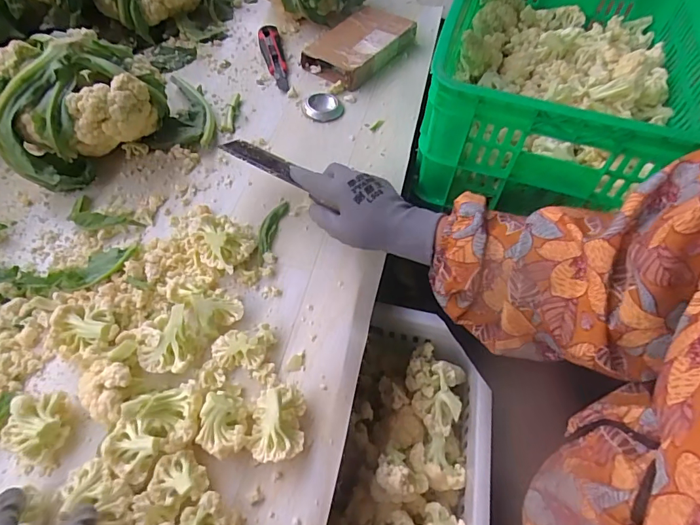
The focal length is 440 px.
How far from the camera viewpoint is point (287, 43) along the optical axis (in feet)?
2.61

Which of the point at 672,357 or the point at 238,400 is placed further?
the point at 238,400

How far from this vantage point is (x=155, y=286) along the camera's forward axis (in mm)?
489

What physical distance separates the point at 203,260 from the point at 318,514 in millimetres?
281

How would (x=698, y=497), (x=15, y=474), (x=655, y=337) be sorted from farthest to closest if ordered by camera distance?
(x=15, y=474), (x=655, y=337), (x=698, y=497)

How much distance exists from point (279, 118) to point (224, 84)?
137mm

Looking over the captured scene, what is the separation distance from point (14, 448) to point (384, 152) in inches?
20.77

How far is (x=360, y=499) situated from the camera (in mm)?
487

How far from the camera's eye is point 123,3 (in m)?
0.73

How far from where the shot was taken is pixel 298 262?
522 millimetres

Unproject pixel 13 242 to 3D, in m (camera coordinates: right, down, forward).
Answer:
(-0.409, -0.026, 0.526)

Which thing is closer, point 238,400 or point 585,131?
point 238,400

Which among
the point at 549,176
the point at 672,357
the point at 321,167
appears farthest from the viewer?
the point at 321,167

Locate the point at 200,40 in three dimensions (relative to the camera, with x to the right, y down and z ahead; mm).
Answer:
(-277, -413, 775)

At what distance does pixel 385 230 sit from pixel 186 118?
38.9 cm

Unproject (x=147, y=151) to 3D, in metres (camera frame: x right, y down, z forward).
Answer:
(-0.289, -0.159, 0.606)

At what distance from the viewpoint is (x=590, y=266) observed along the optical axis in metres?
0.36

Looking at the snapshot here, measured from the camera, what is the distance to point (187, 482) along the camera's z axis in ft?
1.20

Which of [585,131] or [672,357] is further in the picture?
[585,131]

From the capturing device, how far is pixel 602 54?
72.8 centimetres

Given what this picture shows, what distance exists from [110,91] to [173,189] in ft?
0.45

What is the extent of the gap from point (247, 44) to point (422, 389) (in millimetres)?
682

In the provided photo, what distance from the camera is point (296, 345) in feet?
1.54
